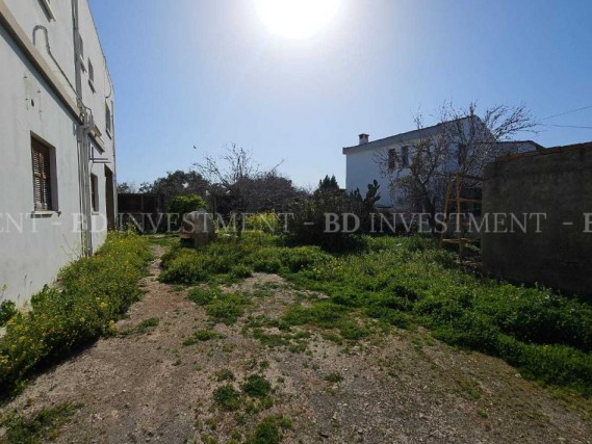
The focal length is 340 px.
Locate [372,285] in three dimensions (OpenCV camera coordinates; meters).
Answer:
(1.33, 1.10, 5.81)

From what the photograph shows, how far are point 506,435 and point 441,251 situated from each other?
22.3 feet

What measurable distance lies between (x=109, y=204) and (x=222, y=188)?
462 centimetres

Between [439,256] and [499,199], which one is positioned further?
[439,256]

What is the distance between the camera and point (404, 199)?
14478mm

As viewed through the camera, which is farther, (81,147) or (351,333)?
(81,147)

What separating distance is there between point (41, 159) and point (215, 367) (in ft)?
14.7

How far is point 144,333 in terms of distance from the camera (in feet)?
13.0

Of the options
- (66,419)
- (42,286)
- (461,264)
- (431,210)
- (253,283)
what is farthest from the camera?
(431,210)

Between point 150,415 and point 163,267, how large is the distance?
5485 millimetres

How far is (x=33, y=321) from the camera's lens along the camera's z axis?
329 centimetres

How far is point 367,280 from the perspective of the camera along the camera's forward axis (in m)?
6.10

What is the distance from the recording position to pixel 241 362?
3.30 m

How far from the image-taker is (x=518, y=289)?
5.27 metres

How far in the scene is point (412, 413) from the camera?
2.60m

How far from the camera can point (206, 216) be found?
1043 cm

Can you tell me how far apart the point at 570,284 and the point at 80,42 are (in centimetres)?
1089

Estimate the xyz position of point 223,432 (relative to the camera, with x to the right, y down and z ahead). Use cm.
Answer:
(-51, 146, 235)

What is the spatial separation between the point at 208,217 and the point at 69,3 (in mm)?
5934

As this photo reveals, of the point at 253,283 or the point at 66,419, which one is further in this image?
the point at 253,283

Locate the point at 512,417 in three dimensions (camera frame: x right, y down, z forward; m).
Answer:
(1.68, 1.52, 2.58)

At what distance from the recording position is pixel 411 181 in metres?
13.8

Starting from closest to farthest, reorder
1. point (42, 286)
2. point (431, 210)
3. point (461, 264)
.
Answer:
point (42, 286)
point (461, 264)
point (431, 210)
